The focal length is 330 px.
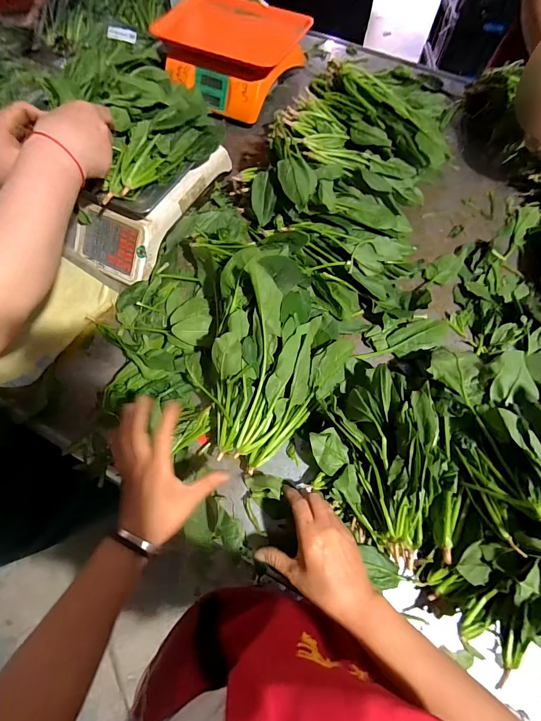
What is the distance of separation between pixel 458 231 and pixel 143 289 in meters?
0.60

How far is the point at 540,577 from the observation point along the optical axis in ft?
1.11

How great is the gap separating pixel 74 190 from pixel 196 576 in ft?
3.50

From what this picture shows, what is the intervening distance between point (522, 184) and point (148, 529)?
2.942 ft

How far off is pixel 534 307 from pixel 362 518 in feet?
1.40

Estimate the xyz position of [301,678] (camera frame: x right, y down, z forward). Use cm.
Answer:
(2.0, 20.3, 21.2)

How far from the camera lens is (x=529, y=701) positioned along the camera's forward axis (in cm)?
37.4

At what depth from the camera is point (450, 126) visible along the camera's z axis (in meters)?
0.75

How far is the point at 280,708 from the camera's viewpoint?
19.3 cm

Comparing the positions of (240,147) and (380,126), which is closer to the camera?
(380,126)

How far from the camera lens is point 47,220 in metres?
0.33

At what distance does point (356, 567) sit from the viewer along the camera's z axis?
13.62 inches

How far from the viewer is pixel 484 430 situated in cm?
40.6

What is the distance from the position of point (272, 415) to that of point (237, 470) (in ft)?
0.30

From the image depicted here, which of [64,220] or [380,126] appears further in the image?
[380,126]

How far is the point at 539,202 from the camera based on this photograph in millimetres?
641

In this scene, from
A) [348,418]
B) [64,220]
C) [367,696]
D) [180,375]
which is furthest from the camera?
[180,375]

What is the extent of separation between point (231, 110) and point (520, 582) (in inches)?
36.61

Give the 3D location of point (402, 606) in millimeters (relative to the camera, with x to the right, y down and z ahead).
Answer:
(157, 293, 394)

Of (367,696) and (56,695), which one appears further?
(56,695)

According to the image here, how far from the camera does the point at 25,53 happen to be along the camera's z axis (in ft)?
2.62

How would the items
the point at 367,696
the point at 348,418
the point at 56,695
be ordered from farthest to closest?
the point at 348,418
the point at 56,695
the point at 367,696

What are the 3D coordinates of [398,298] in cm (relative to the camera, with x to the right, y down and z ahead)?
(21.9, -10.7, 56.9)
